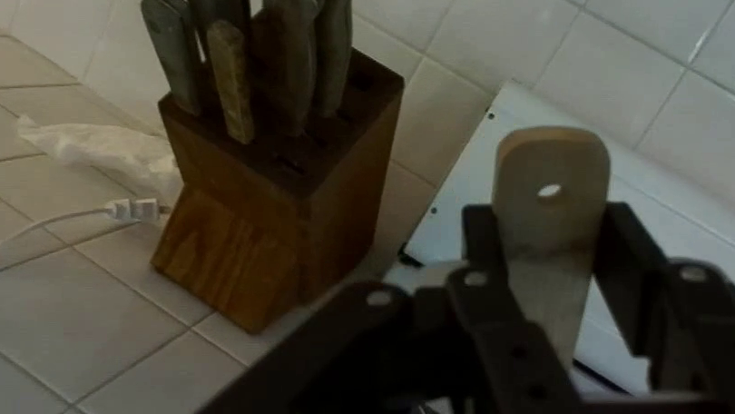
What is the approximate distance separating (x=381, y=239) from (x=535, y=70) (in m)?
0.23

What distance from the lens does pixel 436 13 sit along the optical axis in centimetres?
62.6

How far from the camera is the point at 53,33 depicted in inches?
29.81

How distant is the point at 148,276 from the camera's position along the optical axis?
0.52 m

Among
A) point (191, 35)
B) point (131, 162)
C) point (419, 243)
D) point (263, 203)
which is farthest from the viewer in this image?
point (131, 162)

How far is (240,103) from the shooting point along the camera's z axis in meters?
0.37

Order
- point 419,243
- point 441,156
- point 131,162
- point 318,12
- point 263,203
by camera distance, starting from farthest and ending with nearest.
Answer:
point 441,156 → point 131,162 → point 419,243 → point 263,203 → point 318,12

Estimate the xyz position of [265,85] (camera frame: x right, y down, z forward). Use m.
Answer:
(-0.057, -0.068, 0.377)

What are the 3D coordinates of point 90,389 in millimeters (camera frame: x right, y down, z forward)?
(-157, 104, 405)

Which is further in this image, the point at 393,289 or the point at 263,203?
the point at 263,203

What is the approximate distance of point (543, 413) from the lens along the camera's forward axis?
83mm

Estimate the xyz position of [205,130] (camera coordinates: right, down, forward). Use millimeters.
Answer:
(-97, -47, 411)

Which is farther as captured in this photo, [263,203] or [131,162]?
[131,162]

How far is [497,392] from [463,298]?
0.105 ft

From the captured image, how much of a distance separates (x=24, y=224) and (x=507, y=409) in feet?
1.62

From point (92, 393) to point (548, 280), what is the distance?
1.060 ft

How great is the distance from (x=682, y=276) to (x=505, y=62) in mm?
523

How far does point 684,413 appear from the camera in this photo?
91 millimetres

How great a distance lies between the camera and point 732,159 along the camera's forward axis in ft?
1.89

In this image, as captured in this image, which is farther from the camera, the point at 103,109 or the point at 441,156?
the point at 103,109

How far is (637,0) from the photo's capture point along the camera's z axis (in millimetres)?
568

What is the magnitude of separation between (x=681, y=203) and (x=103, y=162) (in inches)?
19.12

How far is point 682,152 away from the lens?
0.59 meters
